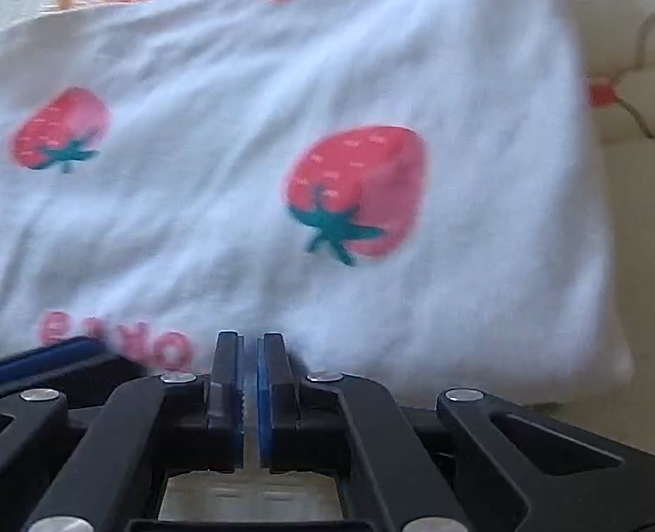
| depth of the surface at <43, 33> | 22.3 cm |
| nearer the camera, the surface at <355, 113> or the surface at <153, 142> | The surface at <355, 113> |
| the surface at <331, 331> z distance from camera | 16.3 cm |
